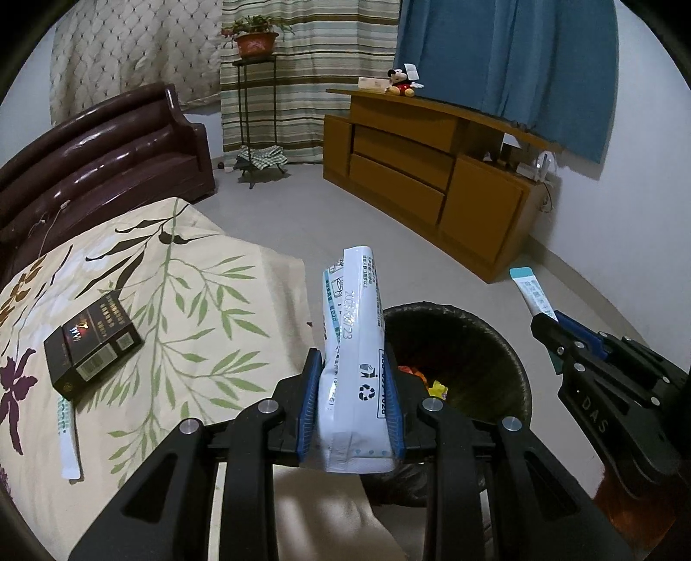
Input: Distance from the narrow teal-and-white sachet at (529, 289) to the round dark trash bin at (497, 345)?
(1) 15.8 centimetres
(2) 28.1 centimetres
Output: (1)
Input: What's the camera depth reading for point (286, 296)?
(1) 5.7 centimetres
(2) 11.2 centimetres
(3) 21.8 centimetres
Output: (3)
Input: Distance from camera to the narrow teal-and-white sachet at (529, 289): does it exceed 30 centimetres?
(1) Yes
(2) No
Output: (2)
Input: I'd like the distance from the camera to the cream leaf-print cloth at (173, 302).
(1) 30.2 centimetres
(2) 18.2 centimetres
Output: (2)
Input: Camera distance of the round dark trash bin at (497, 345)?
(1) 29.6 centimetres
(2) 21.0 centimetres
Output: (1)
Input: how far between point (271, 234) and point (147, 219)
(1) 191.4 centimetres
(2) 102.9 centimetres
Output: (2)
